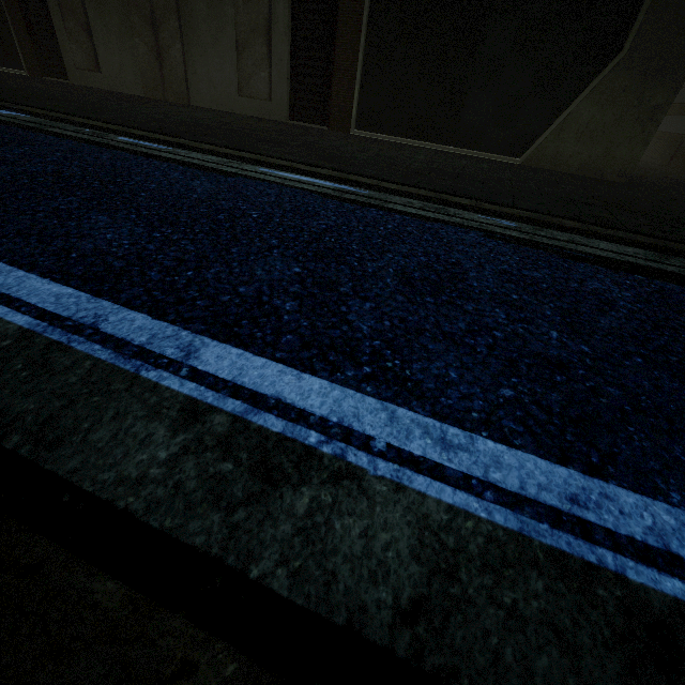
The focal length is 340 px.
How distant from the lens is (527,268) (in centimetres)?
268

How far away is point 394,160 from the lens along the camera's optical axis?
237 inches

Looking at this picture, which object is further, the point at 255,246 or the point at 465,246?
the point at 465,246

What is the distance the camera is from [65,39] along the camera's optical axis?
10156 mm

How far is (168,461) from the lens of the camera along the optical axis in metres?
1.04

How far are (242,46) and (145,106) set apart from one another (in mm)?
2845

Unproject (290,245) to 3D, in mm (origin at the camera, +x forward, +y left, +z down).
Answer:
(2477, 375, -700)

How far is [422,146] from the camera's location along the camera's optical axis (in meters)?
8.26

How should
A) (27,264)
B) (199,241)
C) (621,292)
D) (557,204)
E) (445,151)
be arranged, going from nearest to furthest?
(27,264), (199,241), (621,292), (557,204), (445,151)

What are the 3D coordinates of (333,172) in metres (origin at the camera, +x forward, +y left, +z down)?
(4.64, 0.12, -2.30)

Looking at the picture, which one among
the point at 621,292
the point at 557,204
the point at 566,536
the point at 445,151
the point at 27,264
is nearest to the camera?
the point at 566,536

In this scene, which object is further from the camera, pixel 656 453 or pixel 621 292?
pixel 621 292

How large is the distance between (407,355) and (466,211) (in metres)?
3.13

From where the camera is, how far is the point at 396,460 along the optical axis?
3.68 ft

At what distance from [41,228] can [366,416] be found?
8.08ft

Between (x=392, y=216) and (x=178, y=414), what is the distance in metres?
2.86

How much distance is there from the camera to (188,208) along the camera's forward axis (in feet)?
9.39

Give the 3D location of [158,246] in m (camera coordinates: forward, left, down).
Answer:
(2.20, 1.18, -0.62)

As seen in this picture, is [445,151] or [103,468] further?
[445,151]

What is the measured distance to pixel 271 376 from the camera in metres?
1.37

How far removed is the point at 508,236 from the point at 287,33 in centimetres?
837

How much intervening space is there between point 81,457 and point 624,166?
989cm

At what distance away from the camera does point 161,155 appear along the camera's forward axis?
14.2 ft
